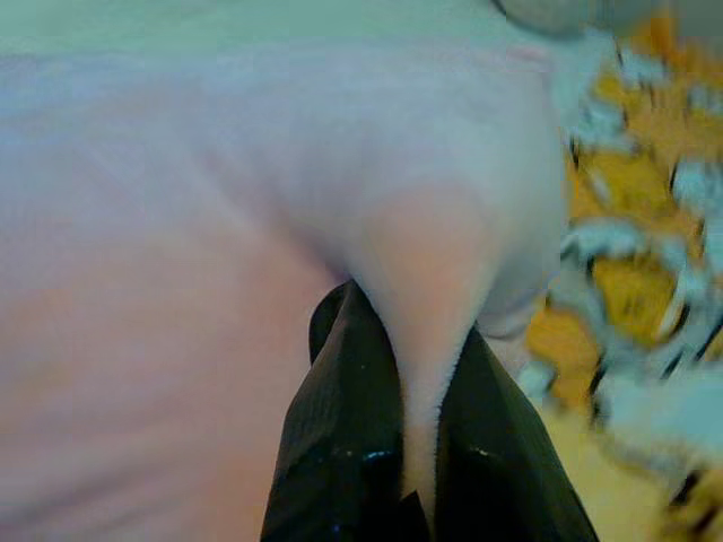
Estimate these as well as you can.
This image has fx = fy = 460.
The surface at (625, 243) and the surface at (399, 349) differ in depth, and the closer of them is the surface at (399, 349).
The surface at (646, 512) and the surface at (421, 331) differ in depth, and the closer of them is the surface at (421, 331).
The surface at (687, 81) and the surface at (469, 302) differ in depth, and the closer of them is the surface at (469, 302).
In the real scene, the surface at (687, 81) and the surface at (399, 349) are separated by 103 cm, point to point.
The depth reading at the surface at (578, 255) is 44 cm.
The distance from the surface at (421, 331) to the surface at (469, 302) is 1 cm.
